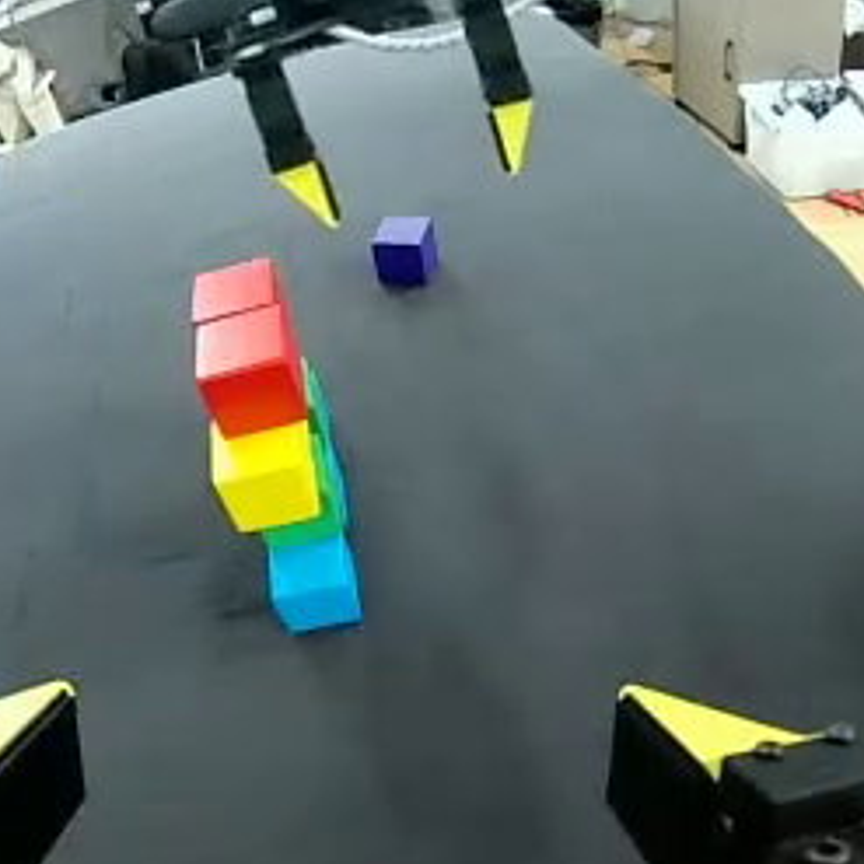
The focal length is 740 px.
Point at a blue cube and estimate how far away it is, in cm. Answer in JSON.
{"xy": [313, 571], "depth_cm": 28.0}
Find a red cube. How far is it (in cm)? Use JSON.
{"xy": [250, 358], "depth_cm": 23.7}
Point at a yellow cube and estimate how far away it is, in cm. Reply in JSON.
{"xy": [264, 473], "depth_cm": 24.4}
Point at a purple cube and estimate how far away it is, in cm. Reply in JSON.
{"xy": [404, 246], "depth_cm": 41.6}
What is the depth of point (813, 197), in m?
1.668
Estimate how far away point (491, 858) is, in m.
0.221
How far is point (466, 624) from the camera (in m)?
0.286
